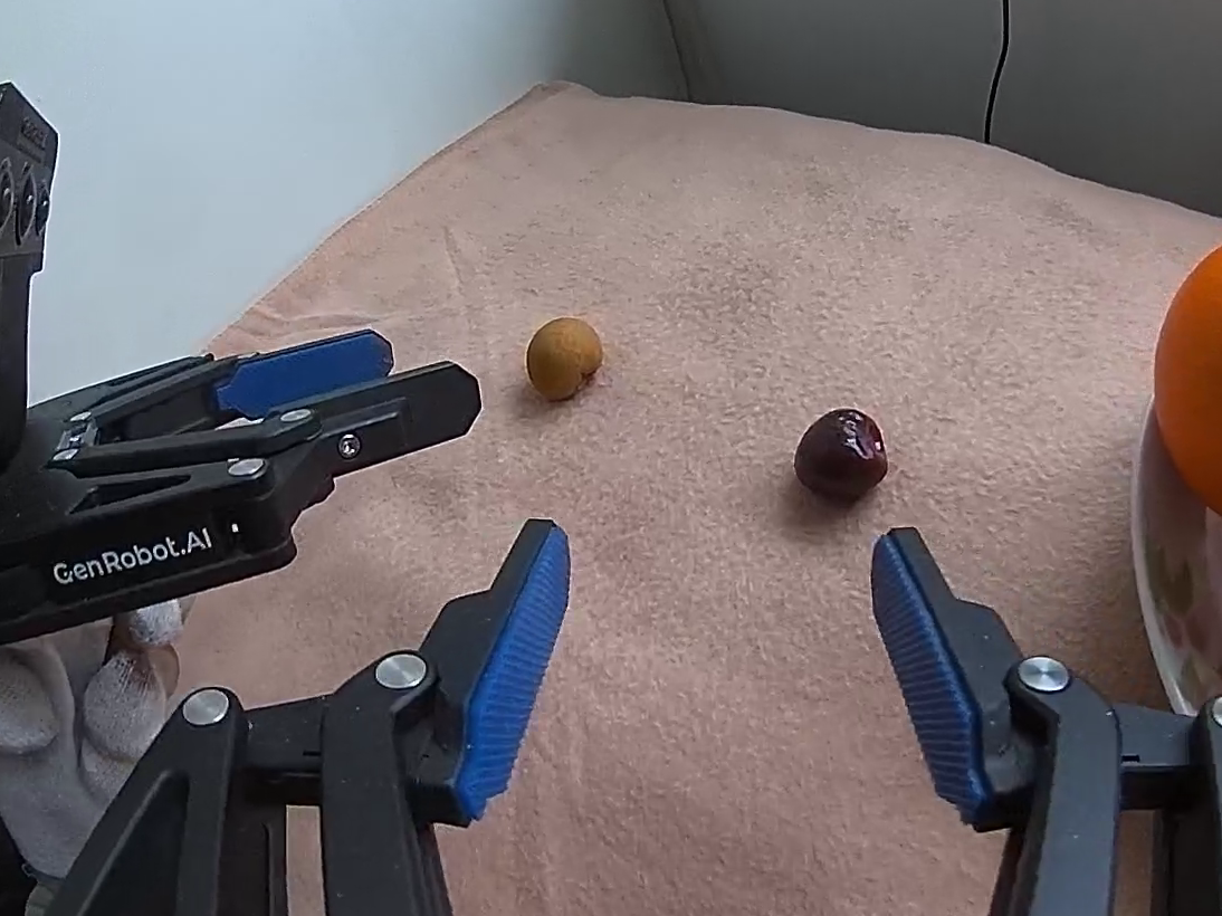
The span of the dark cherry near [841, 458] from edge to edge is 1.0 inches.
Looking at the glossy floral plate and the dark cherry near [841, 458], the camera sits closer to the glossy floral plate.
